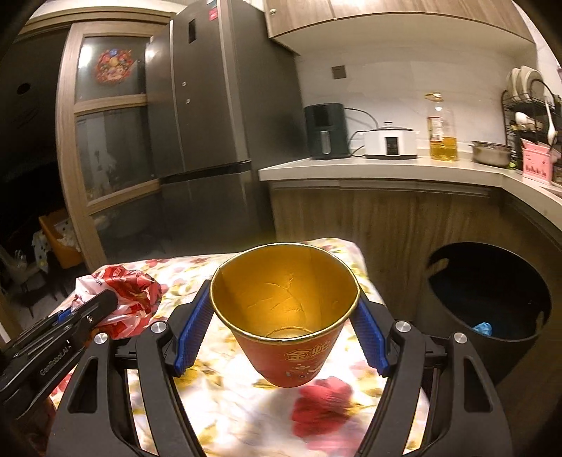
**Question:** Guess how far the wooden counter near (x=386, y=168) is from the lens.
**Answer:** 65 cm

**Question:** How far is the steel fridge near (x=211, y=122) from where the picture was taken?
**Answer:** 79 cm

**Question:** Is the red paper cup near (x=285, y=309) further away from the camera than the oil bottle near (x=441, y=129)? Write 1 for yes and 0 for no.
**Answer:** 0

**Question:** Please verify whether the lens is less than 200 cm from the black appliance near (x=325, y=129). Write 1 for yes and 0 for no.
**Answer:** 1

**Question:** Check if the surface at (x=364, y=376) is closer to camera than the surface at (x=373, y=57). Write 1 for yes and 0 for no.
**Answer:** 1

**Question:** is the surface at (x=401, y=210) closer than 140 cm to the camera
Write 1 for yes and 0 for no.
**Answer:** 1

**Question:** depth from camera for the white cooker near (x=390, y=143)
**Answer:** 80 cm

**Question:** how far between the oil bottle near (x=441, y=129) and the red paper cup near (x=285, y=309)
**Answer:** 107 cm

